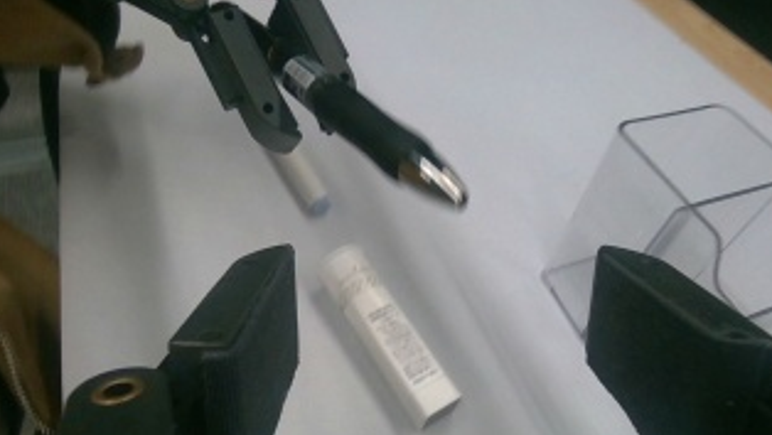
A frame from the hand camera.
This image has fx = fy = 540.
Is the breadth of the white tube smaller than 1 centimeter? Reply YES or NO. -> NO
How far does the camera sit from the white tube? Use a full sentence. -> The distance between the lens and the white tube is 23.4 centimeters.
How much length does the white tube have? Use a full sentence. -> The estimate for the length of the white tube is 8.9 centimeters.
